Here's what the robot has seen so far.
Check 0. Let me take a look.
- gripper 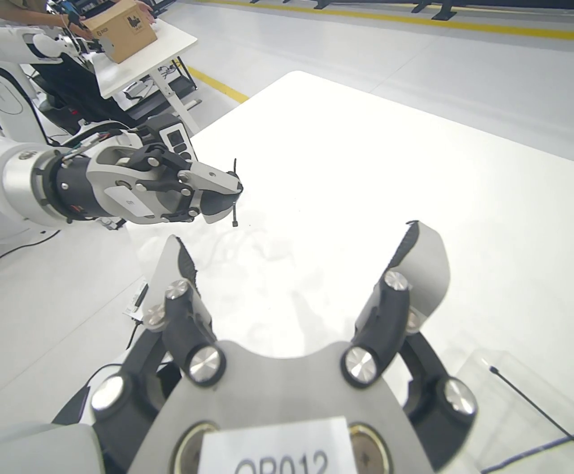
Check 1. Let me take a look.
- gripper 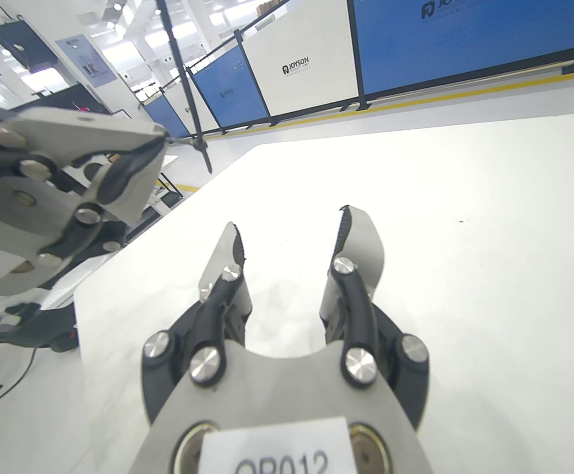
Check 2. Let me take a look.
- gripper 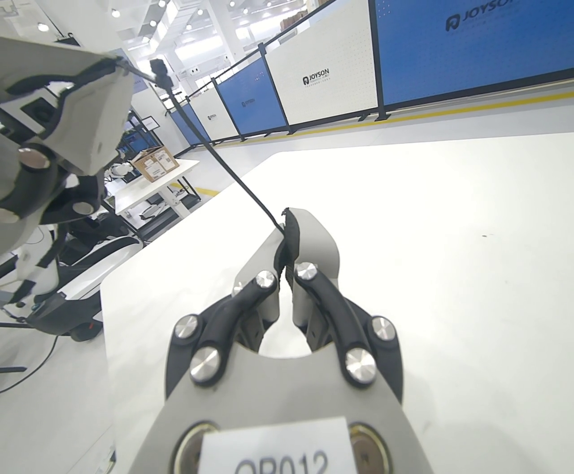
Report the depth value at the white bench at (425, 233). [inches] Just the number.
9.3

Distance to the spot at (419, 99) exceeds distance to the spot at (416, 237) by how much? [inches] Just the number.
66.9

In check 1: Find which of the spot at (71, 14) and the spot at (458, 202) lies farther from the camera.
spot at (71, 14)

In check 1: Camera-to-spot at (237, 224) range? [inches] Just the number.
14.2

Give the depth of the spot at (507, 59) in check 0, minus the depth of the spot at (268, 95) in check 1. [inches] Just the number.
-55.2

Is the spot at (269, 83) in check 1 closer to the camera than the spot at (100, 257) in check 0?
no

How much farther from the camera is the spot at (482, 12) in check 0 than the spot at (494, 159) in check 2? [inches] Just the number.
47.8

